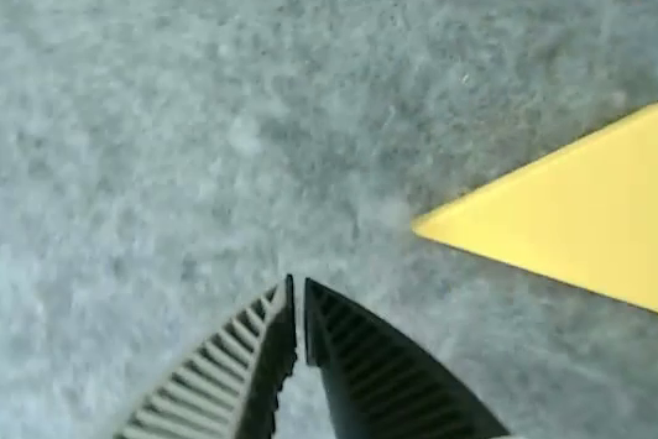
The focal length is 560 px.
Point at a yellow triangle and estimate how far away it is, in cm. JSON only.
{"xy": [609, 217], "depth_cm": 13.4}
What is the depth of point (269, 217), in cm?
14.2
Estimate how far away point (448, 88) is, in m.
0.13
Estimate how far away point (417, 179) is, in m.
0.14
